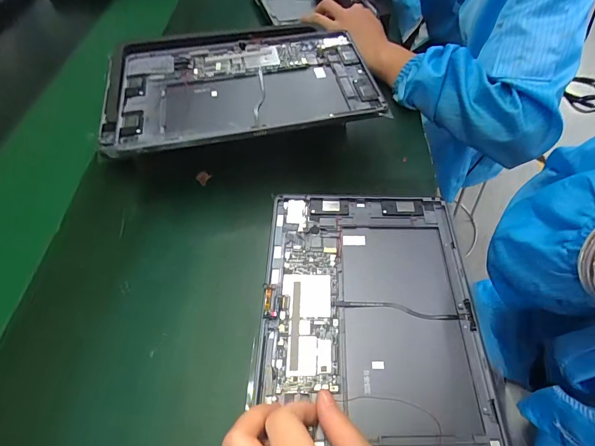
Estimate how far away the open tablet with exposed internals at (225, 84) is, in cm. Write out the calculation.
Edge pixels: (97, 139), (382, 93)
Real span ≈ 31.2 cm
Apparent span = √((382 − 97)² + (139 − 93)²) = 289 px
Focal length ≈ 360 px
Distance from the camera = focal length × real span / apparent span = 360 × 31.2 / 289 = 38.9 cm
